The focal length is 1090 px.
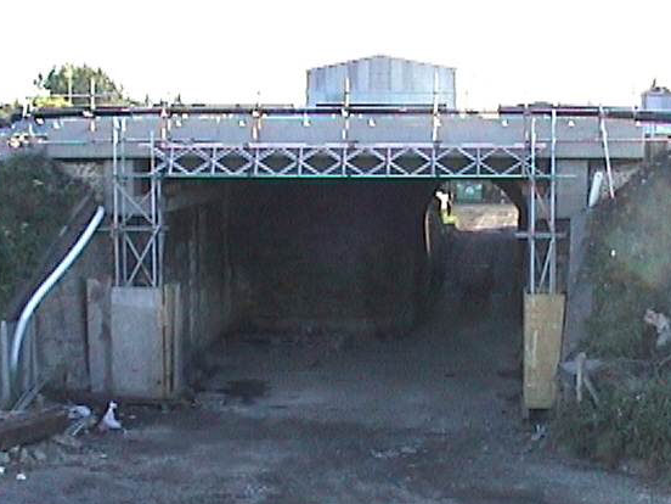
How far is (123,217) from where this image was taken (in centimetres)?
2371

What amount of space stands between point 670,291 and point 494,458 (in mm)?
4734

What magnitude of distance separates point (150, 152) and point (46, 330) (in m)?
4.34

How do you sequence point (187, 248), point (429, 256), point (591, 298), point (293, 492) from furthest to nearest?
point (429, 256)
point (187, 248)
point (591, 298)
point (293, 492)

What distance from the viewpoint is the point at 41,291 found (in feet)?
72.6

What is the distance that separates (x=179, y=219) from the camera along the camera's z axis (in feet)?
86.1

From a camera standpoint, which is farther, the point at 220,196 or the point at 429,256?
the point at 429,256

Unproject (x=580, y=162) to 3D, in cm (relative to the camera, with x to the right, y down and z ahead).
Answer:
(514, -188, 2280)

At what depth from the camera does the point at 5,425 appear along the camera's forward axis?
18822mm

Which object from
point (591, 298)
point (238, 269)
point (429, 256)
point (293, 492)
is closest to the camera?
point (293, 492)

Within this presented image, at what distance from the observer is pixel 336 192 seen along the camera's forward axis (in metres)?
32.3

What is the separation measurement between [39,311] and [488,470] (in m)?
10.1

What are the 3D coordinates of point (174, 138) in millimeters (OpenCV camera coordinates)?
(-3509, -2478, 23818)

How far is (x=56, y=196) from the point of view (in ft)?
78.7

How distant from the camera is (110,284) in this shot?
23634 mm

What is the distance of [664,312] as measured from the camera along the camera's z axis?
20334 mm

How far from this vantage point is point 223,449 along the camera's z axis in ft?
66.8

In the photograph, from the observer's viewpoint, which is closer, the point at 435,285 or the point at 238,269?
the point at 238,269

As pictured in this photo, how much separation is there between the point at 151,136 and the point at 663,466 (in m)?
12.4

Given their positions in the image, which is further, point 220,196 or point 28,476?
point 220,196

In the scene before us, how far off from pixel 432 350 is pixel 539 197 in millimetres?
9004

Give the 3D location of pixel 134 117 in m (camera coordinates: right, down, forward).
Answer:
(-4.55, -3.04, 24.74)

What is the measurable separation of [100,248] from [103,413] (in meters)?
3.67
